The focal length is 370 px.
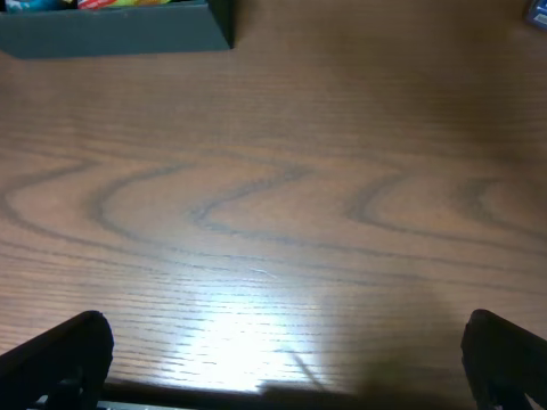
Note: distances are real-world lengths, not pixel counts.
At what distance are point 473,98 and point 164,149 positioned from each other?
0.27m

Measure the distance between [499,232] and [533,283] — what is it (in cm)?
5.0

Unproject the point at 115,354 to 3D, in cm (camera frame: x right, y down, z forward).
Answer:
(-14.3, 13.6, 33.7)

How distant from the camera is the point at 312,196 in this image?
0.32 m

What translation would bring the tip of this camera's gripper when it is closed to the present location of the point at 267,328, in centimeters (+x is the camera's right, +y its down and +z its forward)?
(-0.7, 7.4, 22.9)

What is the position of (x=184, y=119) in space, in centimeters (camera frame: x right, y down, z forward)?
(-8.0, -7.7, 33.3)

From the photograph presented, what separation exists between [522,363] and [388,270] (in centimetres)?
24.9

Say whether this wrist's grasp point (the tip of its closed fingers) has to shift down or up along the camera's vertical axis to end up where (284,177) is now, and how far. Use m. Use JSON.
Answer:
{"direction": "up", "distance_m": 0.059}

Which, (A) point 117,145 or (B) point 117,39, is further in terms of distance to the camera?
(A) point 117,145

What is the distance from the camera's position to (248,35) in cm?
32.8

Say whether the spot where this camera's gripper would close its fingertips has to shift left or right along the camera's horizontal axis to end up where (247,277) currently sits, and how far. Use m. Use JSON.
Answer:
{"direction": "left", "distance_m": 0.024}

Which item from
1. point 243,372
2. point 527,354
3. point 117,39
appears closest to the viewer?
point 527,354

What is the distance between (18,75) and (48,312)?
0.22 metres

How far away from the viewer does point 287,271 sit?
0.32m

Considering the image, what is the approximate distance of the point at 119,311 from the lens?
1.106 ft

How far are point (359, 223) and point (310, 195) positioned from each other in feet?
0.16

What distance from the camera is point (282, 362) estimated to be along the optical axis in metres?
0.32

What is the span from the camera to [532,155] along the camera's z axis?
0.993ft

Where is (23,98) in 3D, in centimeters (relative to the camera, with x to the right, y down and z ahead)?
(-23.4, -10.0, 34.8)

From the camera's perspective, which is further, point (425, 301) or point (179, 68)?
point (179, 68)

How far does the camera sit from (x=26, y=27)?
0.28 m

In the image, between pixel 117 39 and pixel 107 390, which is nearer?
pixel 117 39

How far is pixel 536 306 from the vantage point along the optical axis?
301 mm

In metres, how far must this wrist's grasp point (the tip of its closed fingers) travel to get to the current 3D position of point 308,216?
0.23

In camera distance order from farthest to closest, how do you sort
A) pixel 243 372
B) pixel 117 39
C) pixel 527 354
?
pixel 243 372 > pixel 117 39 > pixel 527 354

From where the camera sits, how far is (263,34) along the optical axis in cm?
32.6

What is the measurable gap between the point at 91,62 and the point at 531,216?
0.41 m
